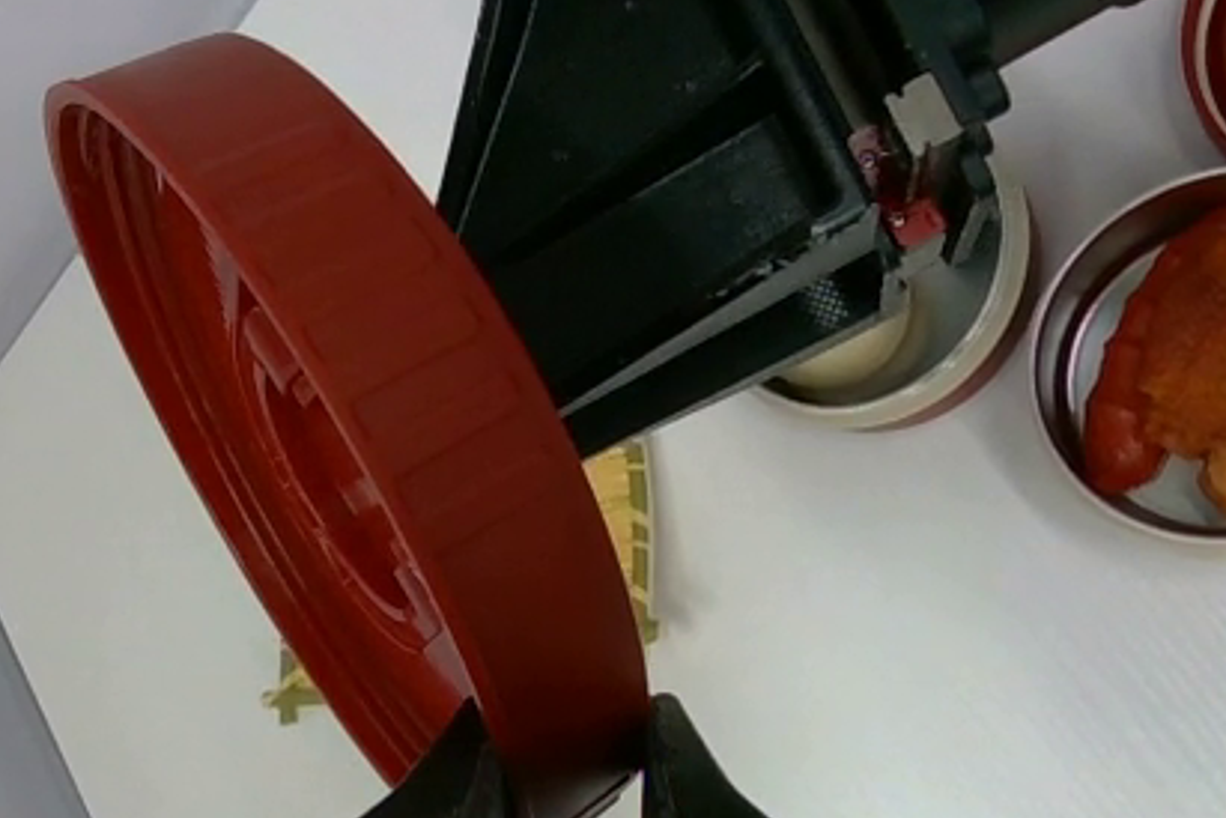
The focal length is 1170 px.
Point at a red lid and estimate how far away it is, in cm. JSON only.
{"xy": [341, 380], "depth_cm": 10.5}
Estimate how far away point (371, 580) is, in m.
0.197
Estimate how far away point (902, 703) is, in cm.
43.9
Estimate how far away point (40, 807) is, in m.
0.740
